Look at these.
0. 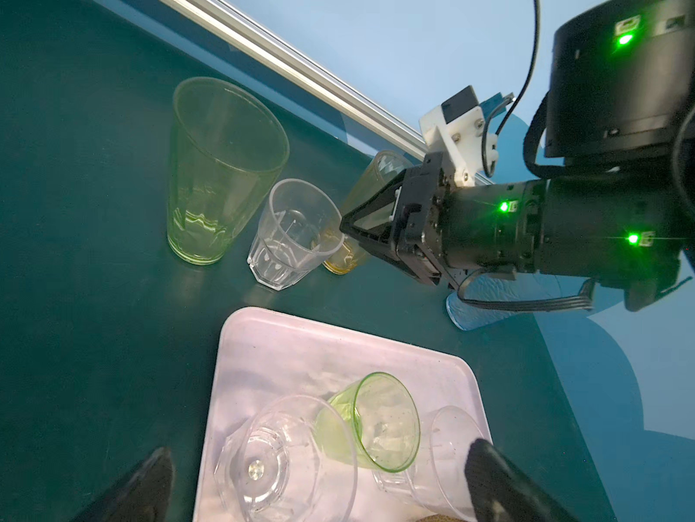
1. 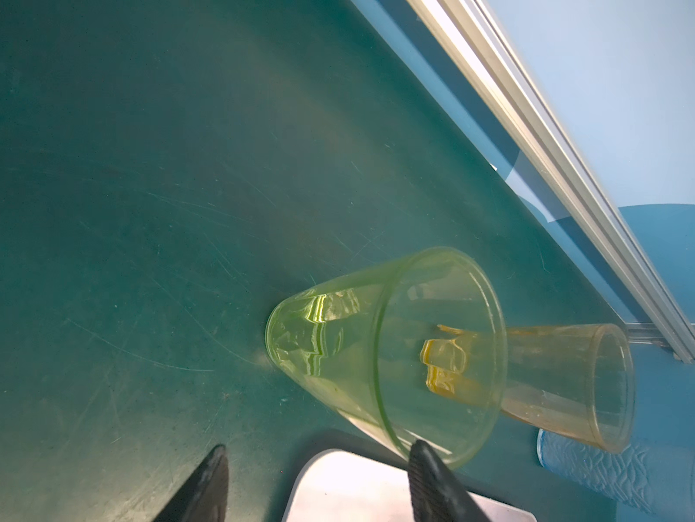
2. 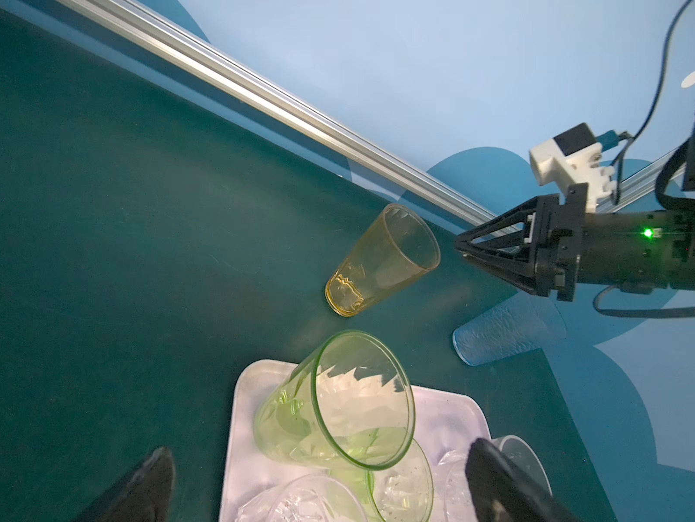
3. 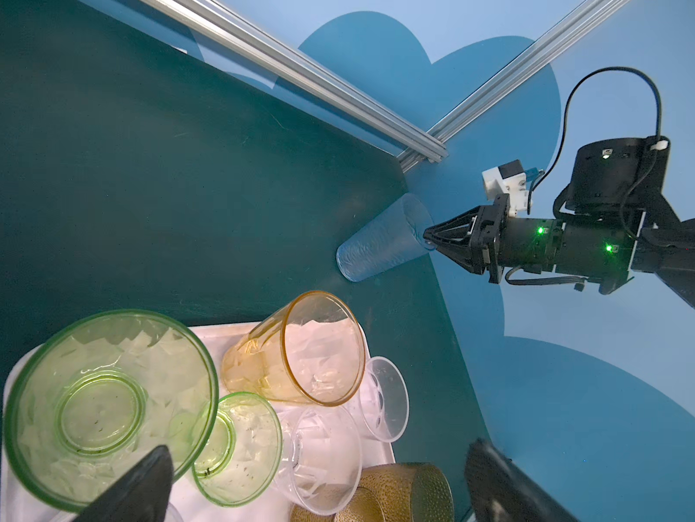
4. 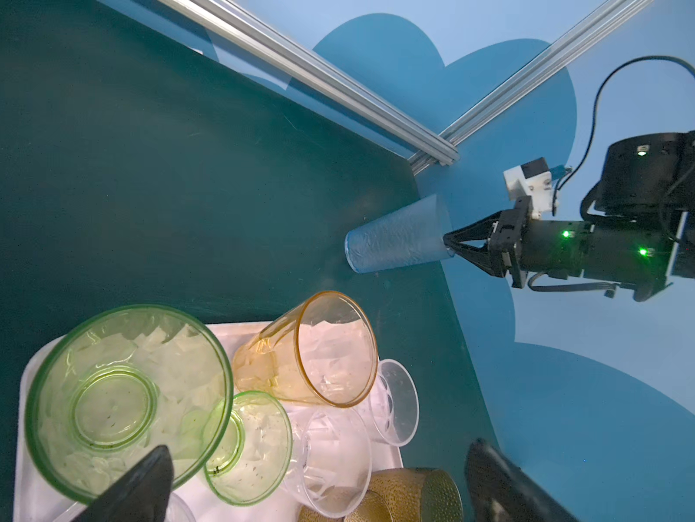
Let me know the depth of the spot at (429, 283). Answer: 63.3 cm
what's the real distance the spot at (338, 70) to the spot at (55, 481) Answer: 52.9 cm
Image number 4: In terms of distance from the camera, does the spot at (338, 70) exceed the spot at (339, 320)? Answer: yep
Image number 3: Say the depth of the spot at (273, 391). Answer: 21.2 cm
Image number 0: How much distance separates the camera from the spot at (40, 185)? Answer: 22.6 cm
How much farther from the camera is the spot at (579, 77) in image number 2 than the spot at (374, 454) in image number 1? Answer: 23.2 cm
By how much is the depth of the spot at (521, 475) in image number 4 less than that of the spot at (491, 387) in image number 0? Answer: 40.8 cm
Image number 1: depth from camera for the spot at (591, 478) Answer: 36.6 cm
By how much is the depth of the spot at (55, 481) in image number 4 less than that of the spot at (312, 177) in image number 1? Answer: 15.5 cm
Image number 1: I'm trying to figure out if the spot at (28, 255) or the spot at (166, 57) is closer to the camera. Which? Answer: the spot at (28, 255)
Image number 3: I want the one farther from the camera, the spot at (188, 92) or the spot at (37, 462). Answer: the spot at (188, 92)
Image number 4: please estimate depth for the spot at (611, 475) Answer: 51.9 cm
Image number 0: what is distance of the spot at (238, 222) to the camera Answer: 23.8 cm
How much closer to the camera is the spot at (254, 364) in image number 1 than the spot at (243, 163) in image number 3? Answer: 18.9 cm
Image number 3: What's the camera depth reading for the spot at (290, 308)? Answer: 21.1 cm
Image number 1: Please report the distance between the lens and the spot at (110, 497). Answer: 15.0 cm
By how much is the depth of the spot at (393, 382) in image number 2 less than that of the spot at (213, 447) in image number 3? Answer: 3.7 cm
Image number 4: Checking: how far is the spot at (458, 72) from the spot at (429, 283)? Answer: 37.1 cm
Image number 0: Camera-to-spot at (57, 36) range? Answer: 29.6 cm
